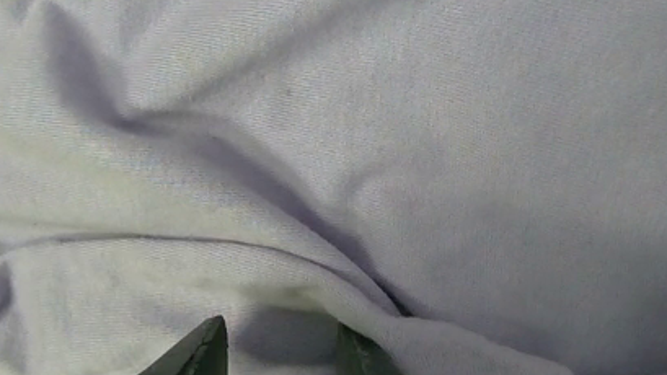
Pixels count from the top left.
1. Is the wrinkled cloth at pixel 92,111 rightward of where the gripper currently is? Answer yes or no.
no
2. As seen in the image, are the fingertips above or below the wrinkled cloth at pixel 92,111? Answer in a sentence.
The fingertips appear below the wrinkled cloth at pixel 92,111 in the image.
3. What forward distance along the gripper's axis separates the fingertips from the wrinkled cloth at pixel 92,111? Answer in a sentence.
The approach depth from the fingertips to the wrinkled cloth at pixel 92,111 is about 4.8 centimetres.
